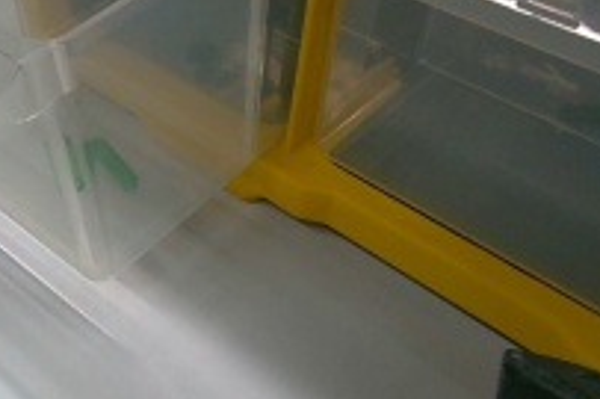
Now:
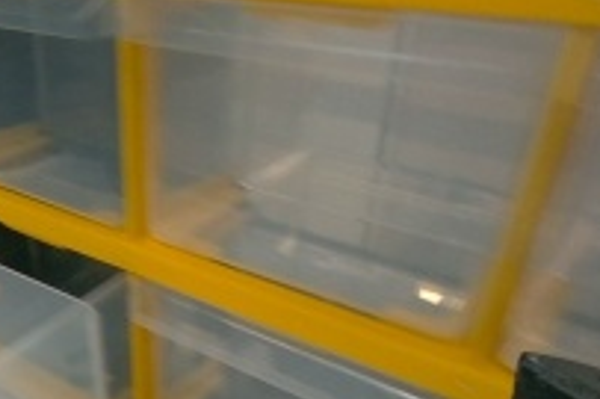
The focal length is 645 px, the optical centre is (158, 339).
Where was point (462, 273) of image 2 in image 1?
out of view
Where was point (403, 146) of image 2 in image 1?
out of view
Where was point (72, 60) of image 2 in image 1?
out of view
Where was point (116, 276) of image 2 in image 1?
out of view
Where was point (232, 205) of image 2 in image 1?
out of view
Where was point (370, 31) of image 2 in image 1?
out of view
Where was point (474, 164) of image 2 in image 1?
out of view
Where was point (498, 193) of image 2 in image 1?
out of view
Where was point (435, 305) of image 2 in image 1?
out of view
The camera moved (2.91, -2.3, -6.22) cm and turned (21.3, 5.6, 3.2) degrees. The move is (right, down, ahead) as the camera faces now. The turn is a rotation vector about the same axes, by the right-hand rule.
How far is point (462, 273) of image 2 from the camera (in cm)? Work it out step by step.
Same point in image 1: out of view, so can't triangulate
Depth by eye: about 16.8 cm
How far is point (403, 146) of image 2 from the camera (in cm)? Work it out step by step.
Same point in image 1: out of view, so can't triangulate
Depth by eye: about 16.5 cm
